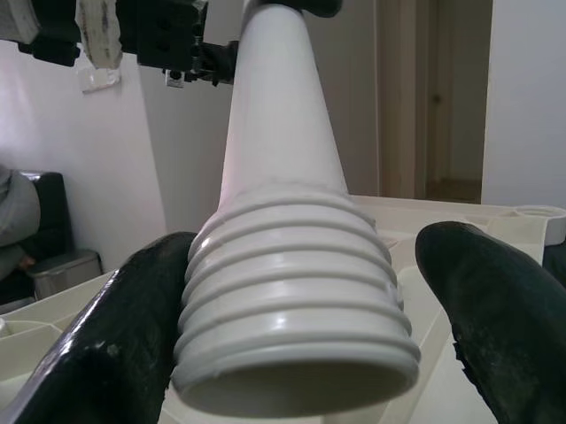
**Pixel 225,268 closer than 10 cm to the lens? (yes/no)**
yes

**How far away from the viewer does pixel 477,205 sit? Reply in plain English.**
Roughly 46.2 cm.

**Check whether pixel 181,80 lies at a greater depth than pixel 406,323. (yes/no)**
yes

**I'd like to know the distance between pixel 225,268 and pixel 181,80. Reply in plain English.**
It's about 17.2 cm.

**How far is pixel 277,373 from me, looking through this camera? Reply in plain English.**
Pixel 277,373 sits about 6.2 cm away.

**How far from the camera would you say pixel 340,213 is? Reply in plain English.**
Roughly 6.9 cm.

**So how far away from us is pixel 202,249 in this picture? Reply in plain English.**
Somewhere near 7.1 cm.

